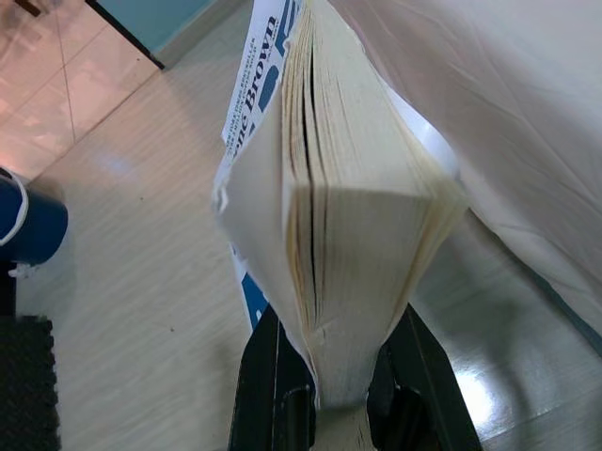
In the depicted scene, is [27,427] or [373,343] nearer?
[373,343]

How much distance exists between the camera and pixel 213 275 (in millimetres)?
923

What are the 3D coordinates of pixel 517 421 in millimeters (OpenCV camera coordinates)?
(332, 310, 583)

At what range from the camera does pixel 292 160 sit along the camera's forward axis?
0.212 ft

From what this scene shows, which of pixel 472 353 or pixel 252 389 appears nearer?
pixel 252 389

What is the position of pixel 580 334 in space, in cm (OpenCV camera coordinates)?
(43.8, 18.1, 59.5)

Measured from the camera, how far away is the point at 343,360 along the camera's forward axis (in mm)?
68

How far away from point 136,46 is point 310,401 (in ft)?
4.607

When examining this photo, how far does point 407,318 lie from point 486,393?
660 millimetres

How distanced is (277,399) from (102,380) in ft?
3.486

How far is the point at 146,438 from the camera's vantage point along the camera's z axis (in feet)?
2.718

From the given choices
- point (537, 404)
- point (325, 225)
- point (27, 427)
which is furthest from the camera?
point (27, 427)

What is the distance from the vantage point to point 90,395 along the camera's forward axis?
92.8cm

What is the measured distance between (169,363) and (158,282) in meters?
0.213

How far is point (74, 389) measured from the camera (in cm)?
95.6

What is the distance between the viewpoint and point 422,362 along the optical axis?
0.067 meters

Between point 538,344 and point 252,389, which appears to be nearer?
point 252,389

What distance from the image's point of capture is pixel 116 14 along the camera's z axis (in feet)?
3.686

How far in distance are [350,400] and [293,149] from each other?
0.049 metres

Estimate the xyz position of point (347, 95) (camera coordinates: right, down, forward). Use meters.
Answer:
(0.009, -0.024, 0.074)

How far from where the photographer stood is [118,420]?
86.9cm

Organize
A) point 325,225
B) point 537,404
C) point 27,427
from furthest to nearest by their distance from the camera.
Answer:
point 27,427, point 537,404, point 325,225

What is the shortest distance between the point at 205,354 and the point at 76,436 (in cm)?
38.3
